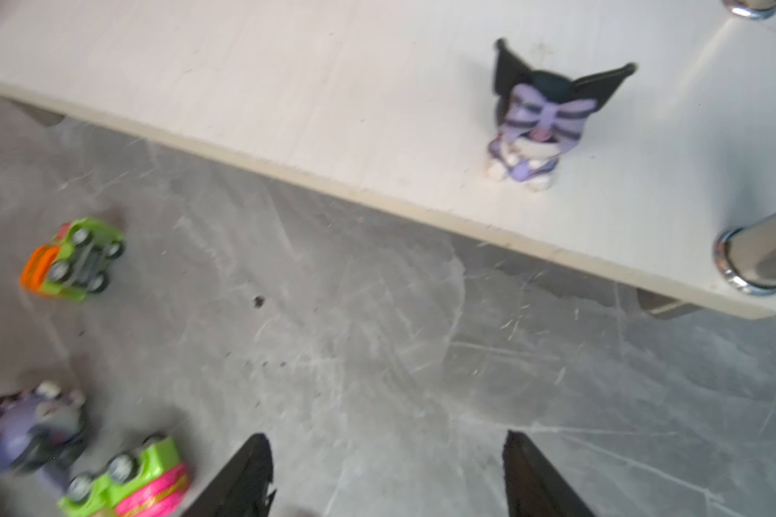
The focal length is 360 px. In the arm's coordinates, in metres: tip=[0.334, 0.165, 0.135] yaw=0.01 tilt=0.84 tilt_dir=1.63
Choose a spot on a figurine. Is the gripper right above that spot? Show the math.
Figurine: at (548, 103)
Going straight down, the gripper lands at: (395, 419)
Error right in the picture ≈ 0.062 m
Error up in the picture ≈ 0.106 m
Picture right, in the arm's axes = (cos(yaw), sin(yaw)) = (cos(0.01), sin(0.01)) = (1.000, 0.010)
Picture up, in the arm's axes = (-sin(yaw), cos(yaw)) = (-0.010, 1.000)
Move = error right × picture right + error up × picture up = 0.062 × (1.000, 0.010) + 0.106 × (-0.010, 1.000) = (0.061, 0.107) m
Target = tip + move = (0.334, 0.165) + (0.061, 0.107) = (0.395, 0.272) m
Distance to move = √(0.061² + 0.107²) = 0.123 m
Lined up (within 0.02 m)? 0.123 ≥ 0.02, so no
